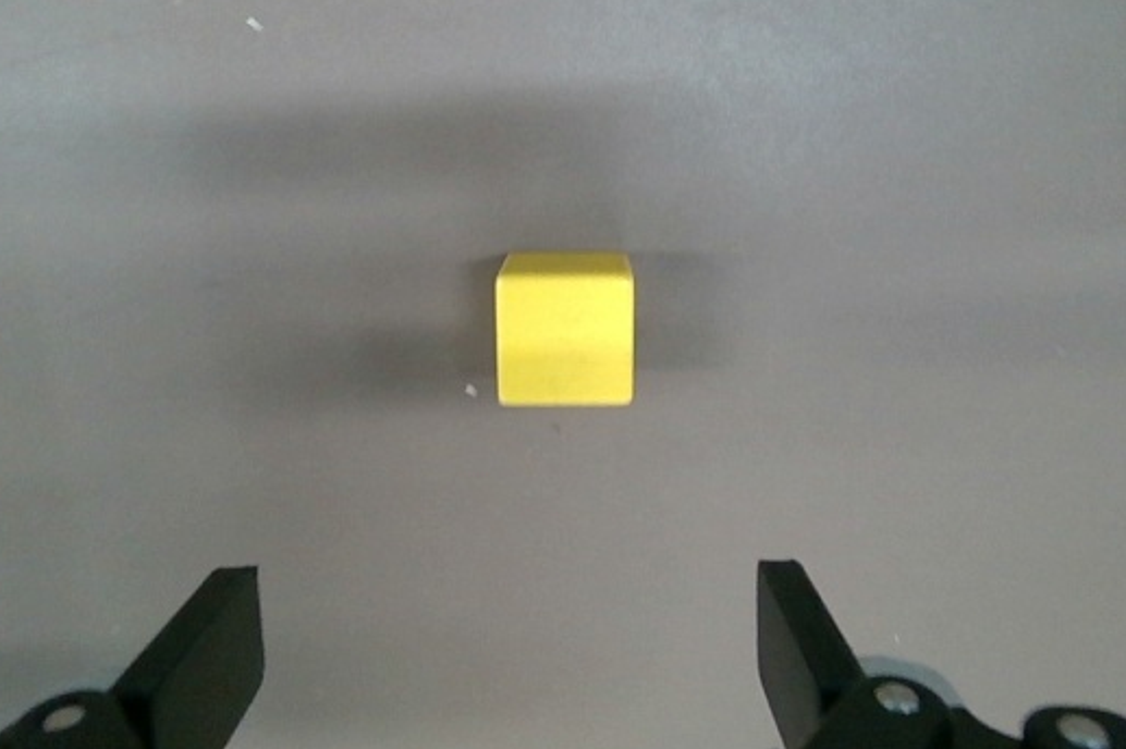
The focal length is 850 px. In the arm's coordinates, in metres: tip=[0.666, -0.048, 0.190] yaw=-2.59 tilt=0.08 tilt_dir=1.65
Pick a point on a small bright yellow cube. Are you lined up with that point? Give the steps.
Small bright yellow cube: pixel (567, 305)
Where the gripper would land: (545, 362)
Error right in the image: about 0.008 m
Error up in the image: about 0.020 m
Image right, in the arm's axes = (cos(yaw), sin(yaw)) = (cos(-2.59), sin(-2.59)) = (-0.852, -0.524)
Image up, in the arm's axes = (-sin(yaw), cos(yaw)) = (0.524, -0.852)
Move = error right * image right + error up * image up = 0.008 * (-0.852, -0.524) + 0.020 * (0.524, -0.852) = (0.004, -0.021) m
Goal = tip + move = (0.666, -0.048) + (0.004, -0.021) = (0.670, -0.069) m
Length of the move = sqrt(0.004^2 + (-0.021)^2) = 0.021 m
Lined up (within 0.02 m)? 0.021 >= 0.02, so no
